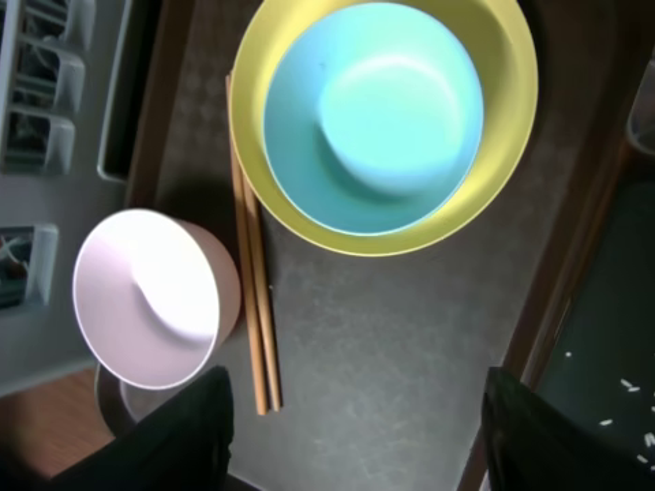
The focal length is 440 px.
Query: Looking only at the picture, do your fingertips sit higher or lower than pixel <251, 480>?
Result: Higher.
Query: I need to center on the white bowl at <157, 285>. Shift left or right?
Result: Left.
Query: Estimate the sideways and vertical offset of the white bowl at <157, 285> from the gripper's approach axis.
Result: 14.9cm left and 9.7cm down.
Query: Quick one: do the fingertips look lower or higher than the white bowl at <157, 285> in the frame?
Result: Lower.
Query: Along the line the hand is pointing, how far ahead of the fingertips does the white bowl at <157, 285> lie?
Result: About 21.9cm.
